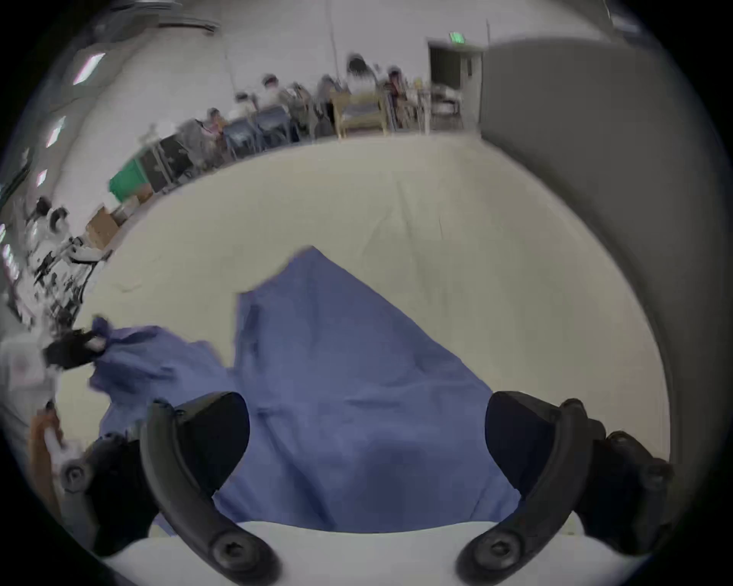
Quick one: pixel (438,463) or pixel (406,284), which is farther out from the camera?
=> pixel (406,284)
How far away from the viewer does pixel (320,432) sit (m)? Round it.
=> around 0.17 m
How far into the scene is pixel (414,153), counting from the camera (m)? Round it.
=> around 0.52 m
